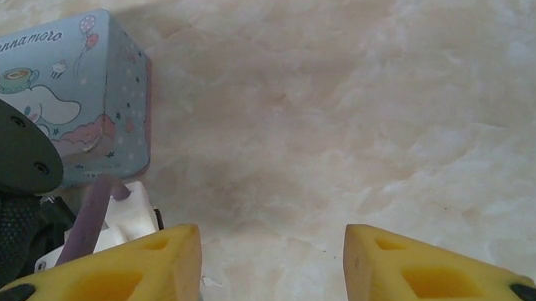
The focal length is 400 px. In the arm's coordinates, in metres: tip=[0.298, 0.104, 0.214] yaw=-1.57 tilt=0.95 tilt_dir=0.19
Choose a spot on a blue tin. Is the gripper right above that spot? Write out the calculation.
Blue tin: pixel (60, 91)
Where the gripper would land: (343, 278)
Error right in the picture: about -0.198 m
Error up in the picture: about 0.130 m
Picture right, in the arm's axes = (cos(yaw), sin(yaw)) = (cos(-1.57), sin(-1.57)) = (0.001, -1.000)
Picture up, in the arm's axes = (-sin(yaw), cos(yaw)) = (1.000, 0.001)
Move = error right * picture right + error up * picture up = -0.198 * (0.001, -1.000) + 0.130 * (1.000, 0.001) = (0.130, 0.198) m
New position = tip + move = (0.298, 0.104) + (0.130, 0.198) = (0.428, 0.302) m
Length of the move = sqrt(0.130^2 + 0.198^2) = 0.237 m
Lined up (within 0.02 m)? 0.237 >= 0.02, so no
